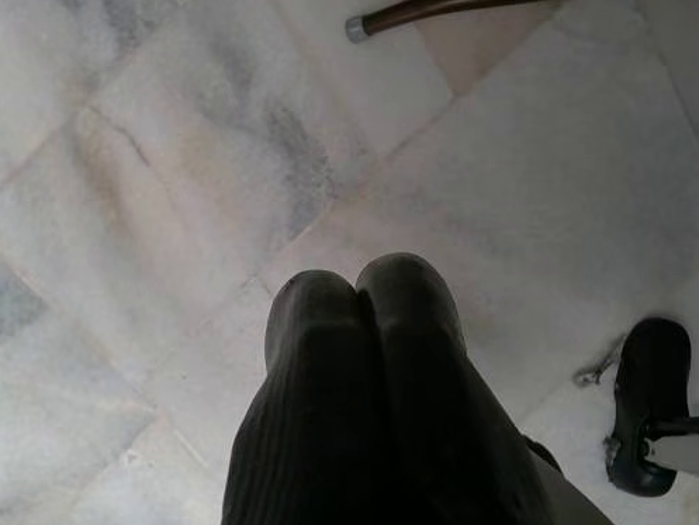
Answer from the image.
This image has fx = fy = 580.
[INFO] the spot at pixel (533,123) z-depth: 0.658 m
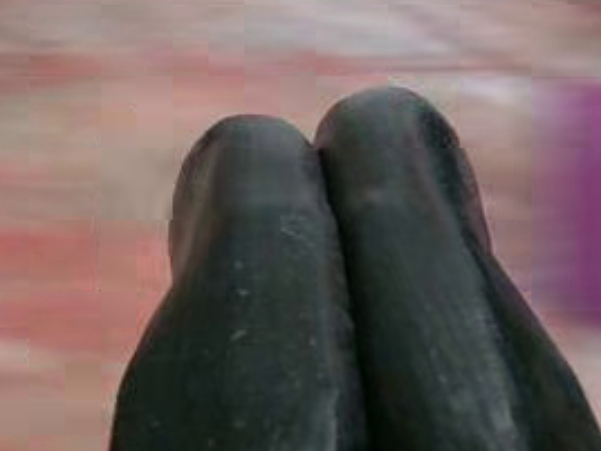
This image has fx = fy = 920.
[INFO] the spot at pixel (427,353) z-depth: 0.064 m
